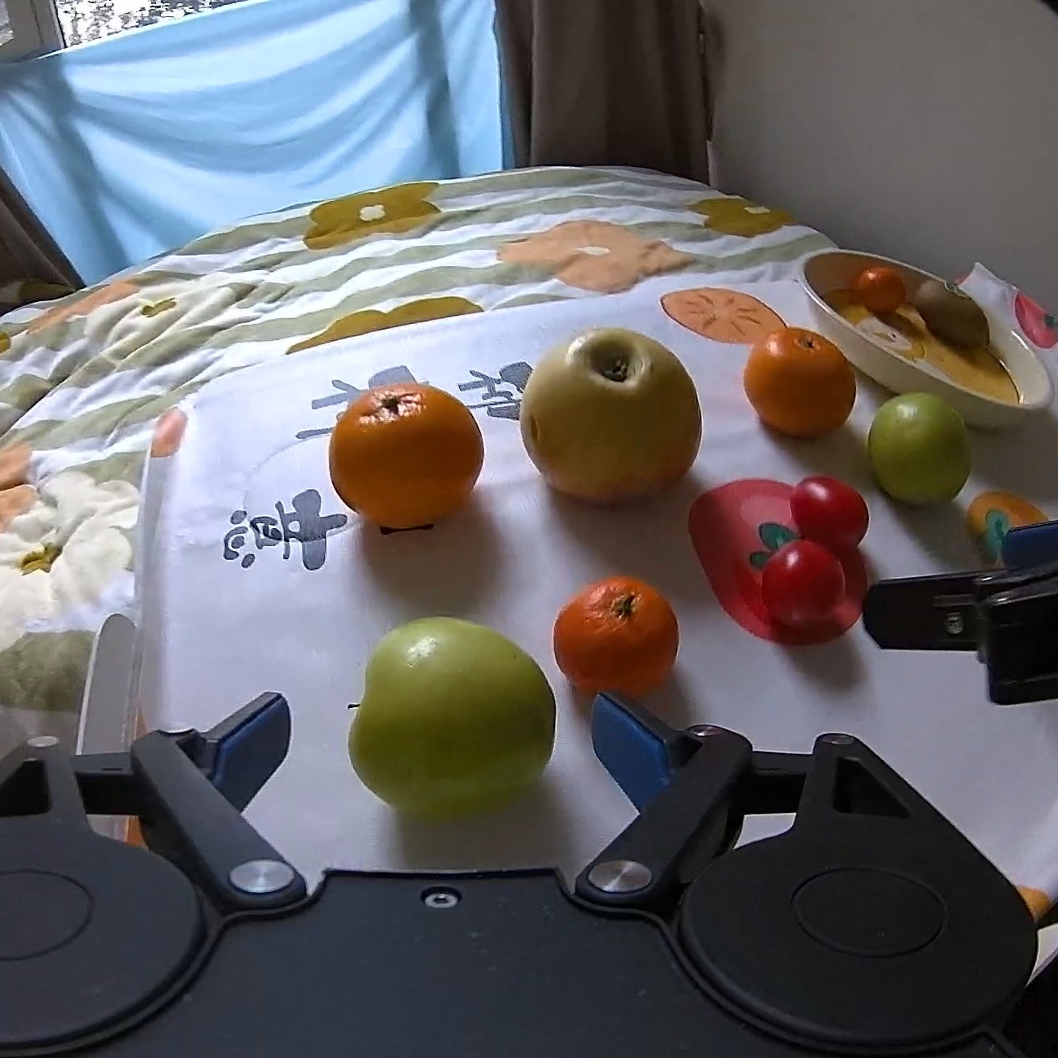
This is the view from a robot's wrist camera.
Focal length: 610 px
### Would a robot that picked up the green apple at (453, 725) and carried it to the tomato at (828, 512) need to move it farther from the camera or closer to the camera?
farther

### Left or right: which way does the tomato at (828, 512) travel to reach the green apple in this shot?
left

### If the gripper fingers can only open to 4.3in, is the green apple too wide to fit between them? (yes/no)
no

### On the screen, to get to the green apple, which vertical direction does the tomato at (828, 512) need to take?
down

